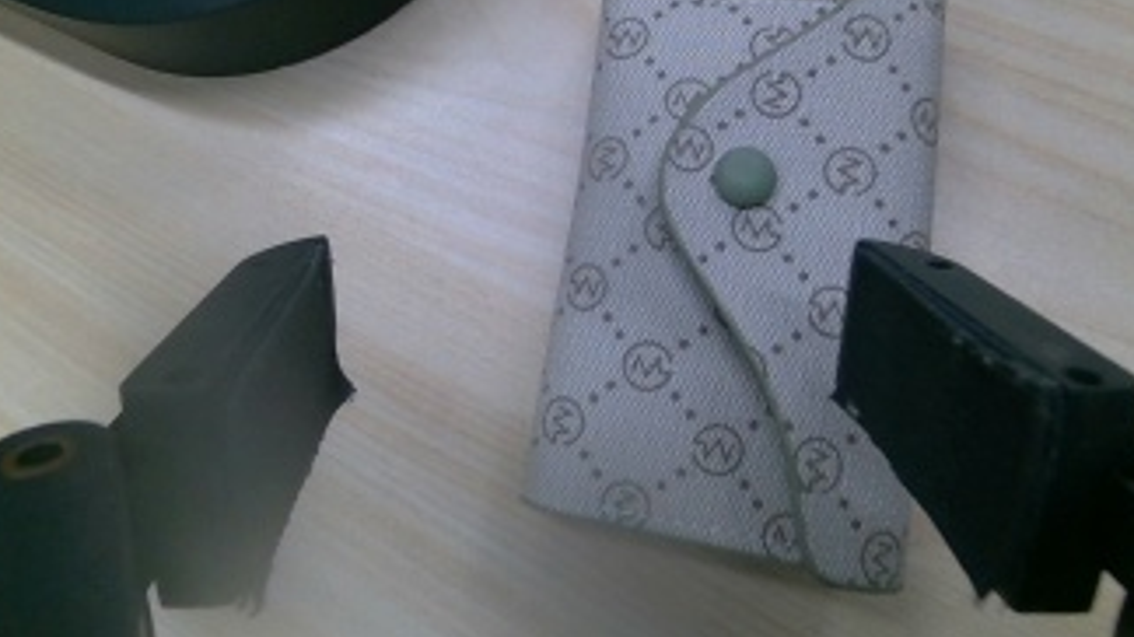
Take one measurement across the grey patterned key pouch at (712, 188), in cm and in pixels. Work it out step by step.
Real span ≈ 6.0 cm
Endpoints: (581, 170), (928, 219)
Span in pixels = sqrt((928 - 581)^2 + (219 - 170)^2) = 350 px
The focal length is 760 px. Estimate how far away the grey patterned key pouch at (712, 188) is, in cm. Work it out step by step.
Distance = focal length * real span / span in pixels = 760 * 6.0 / 350 = 13.0 cm
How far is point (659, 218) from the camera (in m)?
0.14
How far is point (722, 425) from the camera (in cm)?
12.9
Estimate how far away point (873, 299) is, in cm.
8.4
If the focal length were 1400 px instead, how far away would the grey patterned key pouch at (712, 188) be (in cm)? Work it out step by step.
Distance = focal length * real span / span in pixels = 1400 * 6.0 / 350 = 24.0 cm
